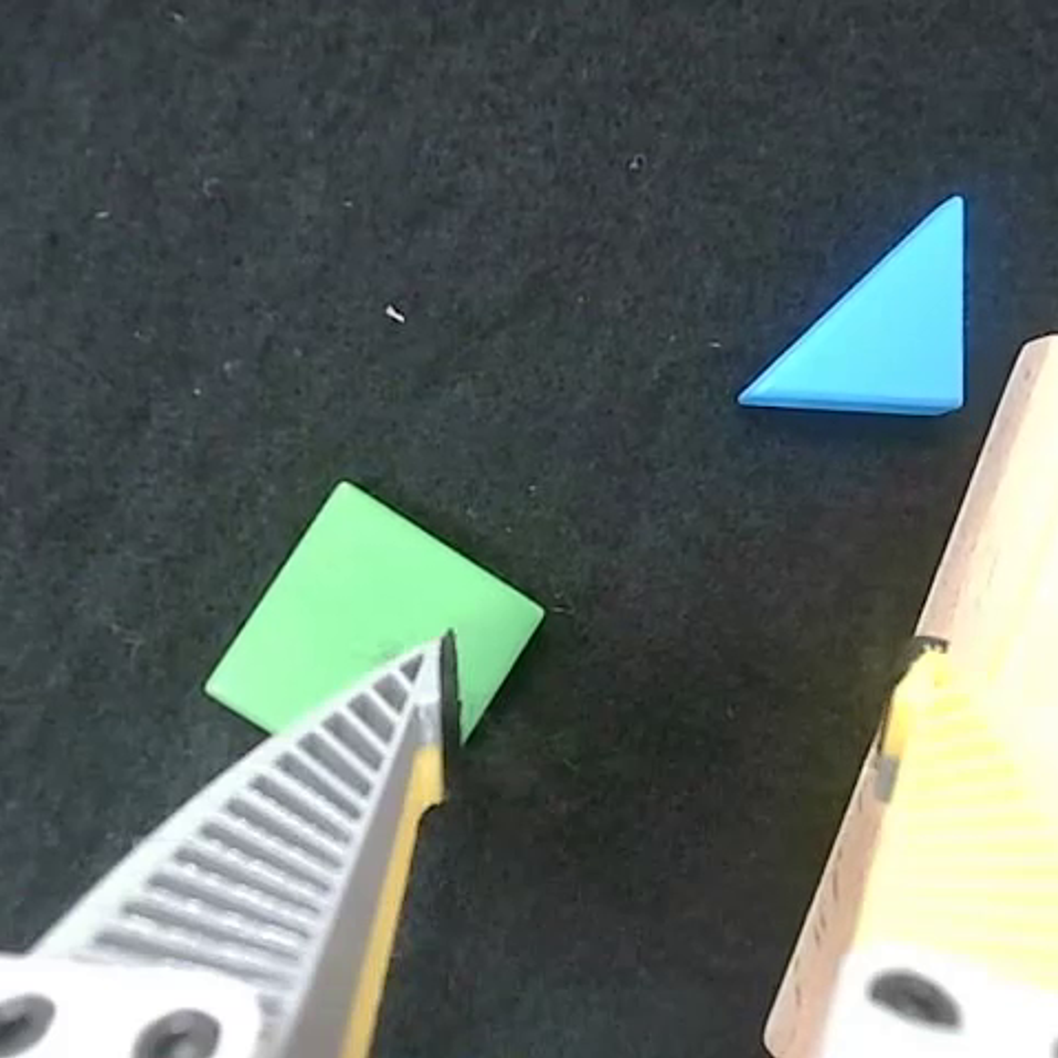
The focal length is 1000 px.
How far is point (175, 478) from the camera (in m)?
0.149
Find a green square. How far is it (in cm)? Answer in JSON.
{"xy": [367, 586], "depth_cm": 14.3}
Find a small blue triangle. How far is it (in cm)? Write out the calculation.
Location: (884, 352)
Edges: (844, 294), (952, 408)
Span in the image = sqrt((952 - 844)^2 + (408 - 294)^2) = 157 px
Physical span ≈ 2.5 cm
Distance = focal length * physical span / span in the image = 1000 * 2.5 / 157 = 15.9 cm
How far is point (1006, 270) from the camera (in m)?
0.168
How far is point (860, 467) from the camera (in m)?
0.163
